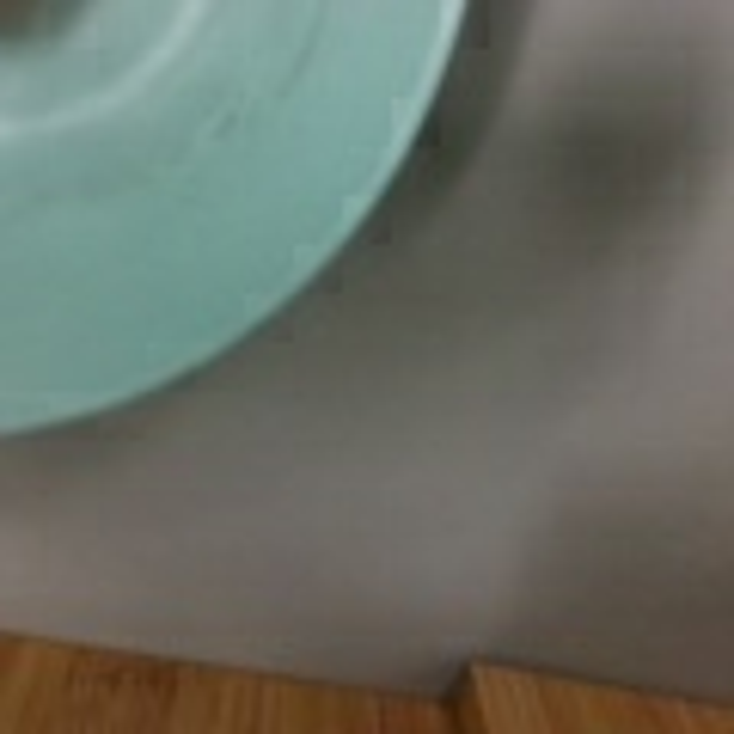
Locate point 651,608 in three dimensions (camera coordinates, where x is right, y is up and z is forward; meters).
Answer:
(0.053, -0.044, 0.193)

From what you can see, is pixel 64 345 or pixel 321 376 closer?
pixel 64 345

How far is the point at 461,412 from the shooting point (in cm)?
17.1

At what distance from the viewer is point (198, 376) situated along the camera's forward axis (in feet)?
0.540

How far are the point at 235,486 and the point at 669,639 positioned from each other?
0.097m

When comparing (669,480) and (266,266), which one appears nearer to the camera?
(266,266)

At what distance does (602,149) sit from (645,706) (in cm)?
11.6

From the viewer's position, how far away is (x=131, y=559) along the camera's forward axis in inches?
7.00

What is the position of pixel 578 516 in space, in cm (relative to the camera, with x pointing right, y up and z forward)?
(3.6, -2.4, 18.2)

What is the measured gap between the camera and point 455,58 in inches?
5.77

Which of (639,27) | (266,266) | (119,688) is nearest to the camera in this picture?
(266,266)

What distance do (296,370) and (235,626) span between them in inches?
2.24

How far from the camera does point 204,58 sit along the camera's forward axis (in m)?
0.137

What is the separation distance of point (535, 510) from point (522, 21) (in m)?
0.088

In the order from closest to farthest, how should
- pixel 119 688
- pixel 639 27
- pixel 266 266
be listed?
pixel 266 266, pixel 639 27, pixel 119 688

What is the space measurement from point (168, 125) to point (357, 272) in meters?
0.039

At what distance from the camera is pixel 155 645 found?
0.186m

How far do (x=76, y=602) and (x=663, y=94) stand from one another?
5.53 inches

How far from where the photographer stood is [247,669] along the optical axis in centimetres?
19.1

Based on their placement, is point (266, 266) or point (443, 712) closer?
point (266, 266)

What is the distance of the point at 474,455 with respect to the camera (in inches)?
6.89

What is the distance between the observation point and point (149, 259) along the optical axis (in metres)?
0.127

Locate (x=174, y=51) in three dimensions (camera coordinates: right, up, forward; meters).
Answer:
(-0.033, 0.051, 0.139)
